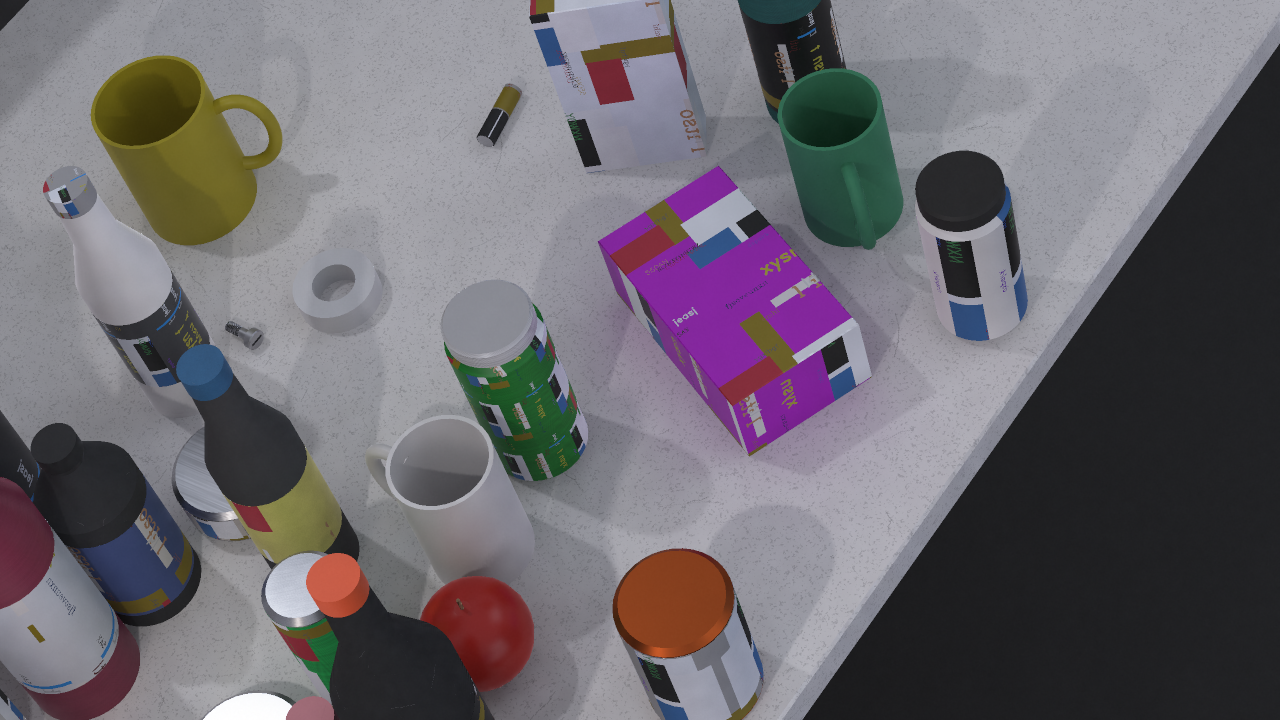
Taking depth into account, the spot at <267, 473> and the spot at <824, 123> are 0.46m apart.
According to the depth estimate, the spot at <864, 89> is 1.85m from the camera.
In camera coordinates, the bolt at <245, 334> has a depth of 1.95m.
